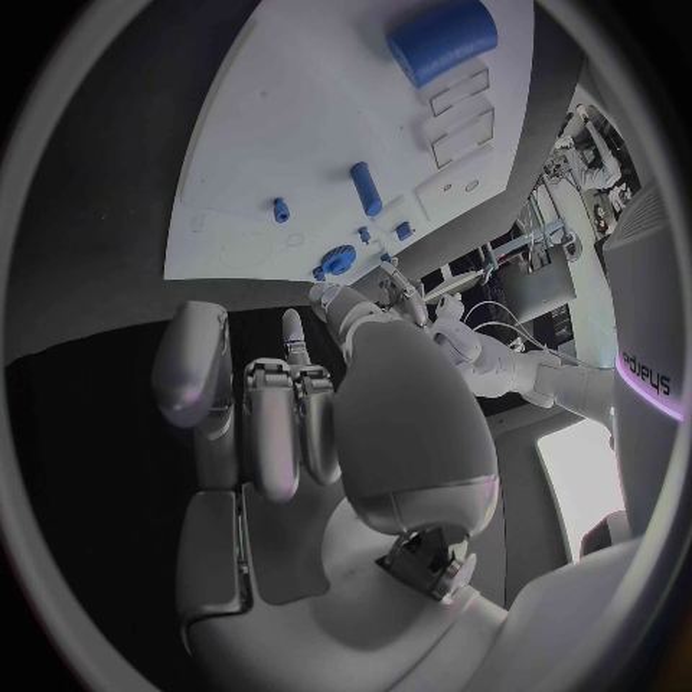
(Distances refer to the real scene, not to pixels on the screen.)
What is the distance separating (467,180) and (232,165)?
0.278 meters

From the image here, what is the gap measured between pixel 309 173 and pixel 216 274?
6.27 inches

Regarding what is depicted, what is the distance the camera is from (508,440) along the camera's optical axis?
1638 mm

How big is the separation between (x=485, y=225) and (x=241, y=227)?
559 millimetres

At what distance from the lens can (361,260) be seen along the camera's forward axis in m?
0.362

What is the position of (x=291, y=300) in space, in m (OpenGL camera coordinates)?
(-0.110, 0.081, -0.418)

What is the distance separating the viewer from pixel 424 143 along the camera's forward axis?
0.138 m

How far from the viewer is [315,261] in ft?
0.972

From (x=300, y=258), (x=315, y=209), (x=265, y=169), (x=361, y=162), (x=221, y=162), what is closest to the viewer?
(x=221, y=162)

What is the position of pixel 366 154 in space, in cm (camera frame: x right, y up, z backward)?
(2.1, 12.6, -13.0)

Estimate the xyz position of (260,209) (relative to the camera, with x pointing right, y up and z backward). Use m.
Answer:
(-0.069, 0.093, -0.141)

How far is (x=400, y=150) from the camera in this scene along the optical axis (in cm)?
14.3

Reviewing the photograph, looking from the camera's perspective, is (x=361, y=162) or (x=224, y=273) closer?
(x=361, y=162)

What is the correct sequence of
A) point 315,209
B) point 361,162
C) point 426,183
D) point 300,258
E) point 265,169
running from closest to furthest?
point 265,169
point 361,162
point 315,209
point 426,183
point 300,258

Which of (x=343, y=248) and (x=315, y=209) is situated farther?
(x=343, y=248)

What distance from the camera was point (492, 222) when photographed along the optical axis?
1.256ft

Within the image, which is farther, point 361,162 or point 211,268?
point 211,268

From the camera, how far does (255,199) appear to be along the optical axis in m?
0.129

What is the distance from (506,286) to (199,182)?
1711mm

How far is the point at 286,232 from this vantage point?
205 millimetres

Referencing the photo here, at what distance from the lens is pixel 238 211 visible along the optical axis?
0.130m

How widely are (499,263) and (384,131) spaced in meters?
1.617

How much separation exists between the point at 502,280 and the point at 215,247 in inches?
66.93
